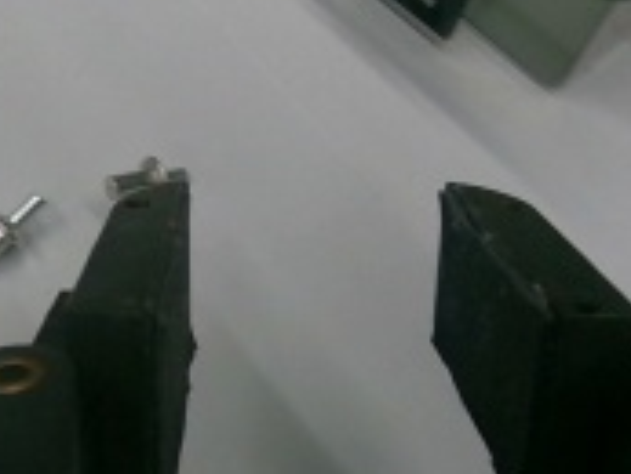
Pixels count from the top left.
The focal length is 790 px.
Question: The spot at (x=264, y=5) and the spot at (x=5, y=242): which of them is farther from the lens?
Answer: The spot at (x=264, y=5)

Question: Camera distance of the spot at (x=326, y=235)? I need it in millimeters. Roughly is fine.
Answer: Around 158 millimeters

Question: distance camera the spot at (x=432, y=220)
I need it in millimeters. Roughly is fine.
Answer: Around 162 millimeters

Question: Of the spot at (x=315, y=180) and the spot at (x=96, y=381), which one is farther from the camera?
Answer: The spot at (x=315, y=180)

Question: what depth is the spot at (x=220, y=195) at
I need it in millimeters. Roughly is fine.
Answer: Around 160 millimeters

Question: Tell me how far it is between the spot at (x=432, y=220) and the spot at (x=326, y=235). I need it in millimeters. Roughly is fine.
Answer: Around 22 millimeters

